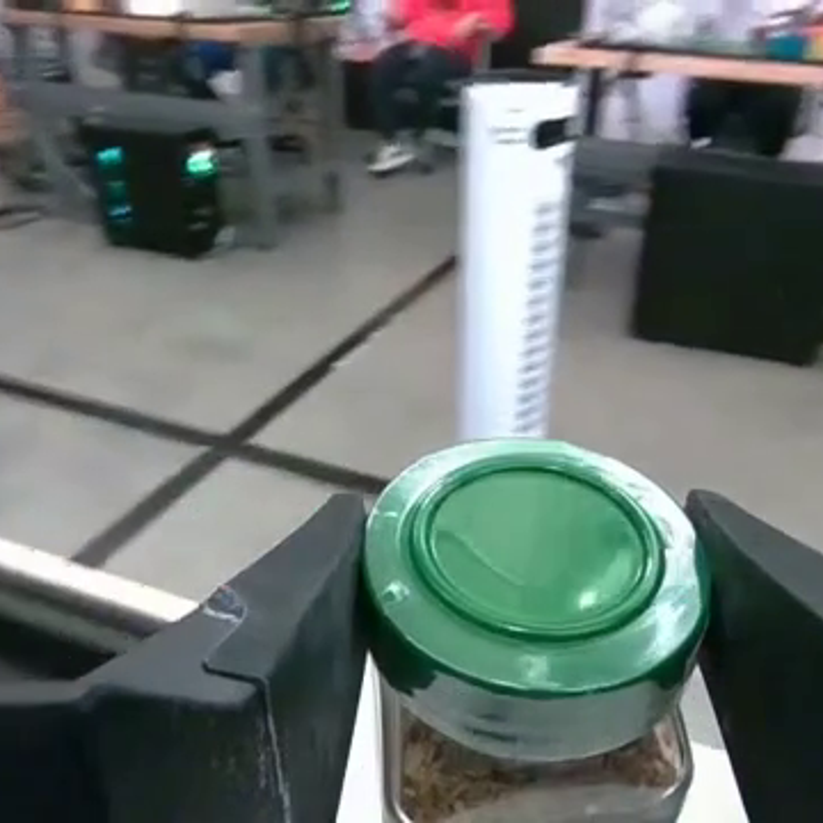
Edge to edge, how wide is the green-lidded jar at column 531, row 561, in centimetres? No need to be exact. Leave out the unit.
4
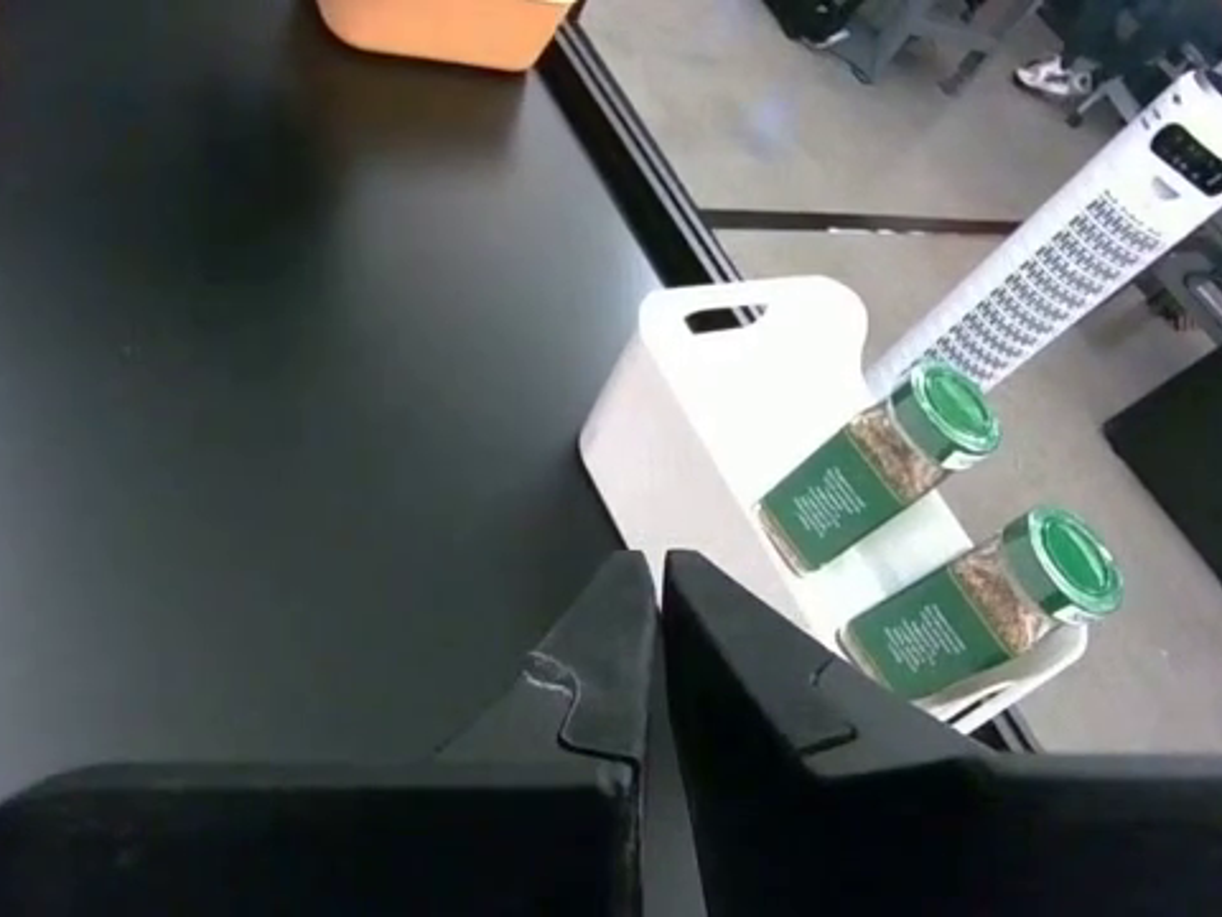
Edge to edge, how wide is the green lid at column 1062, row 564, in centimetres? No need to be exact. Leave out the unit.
4
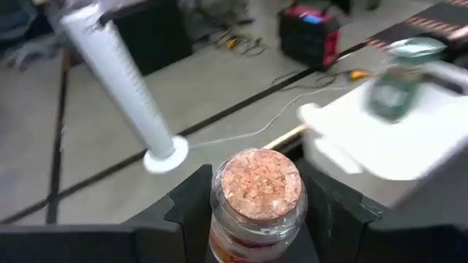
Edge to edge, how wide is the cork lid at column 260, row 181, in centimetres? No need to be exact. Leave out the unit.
3
